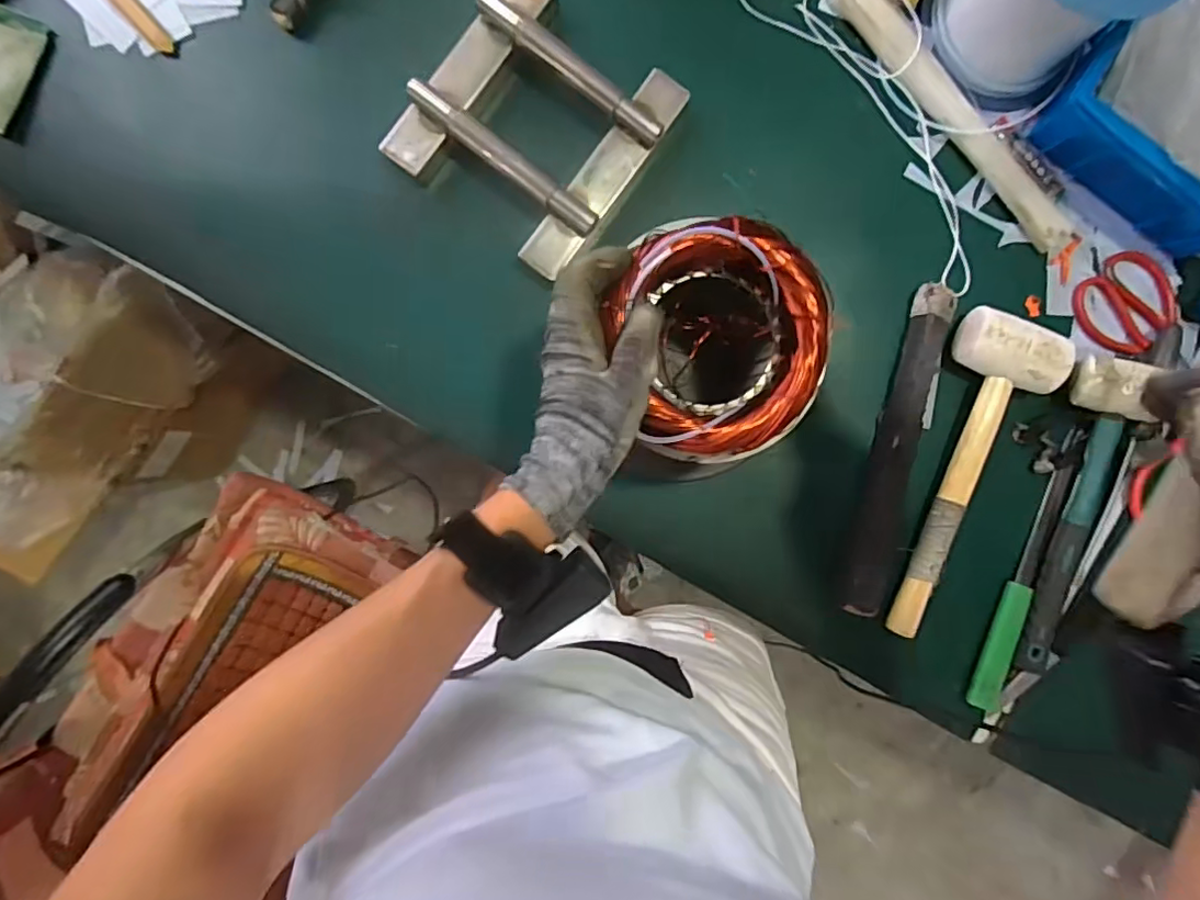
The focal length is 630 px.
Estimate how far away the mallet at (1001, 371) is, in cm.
54.3
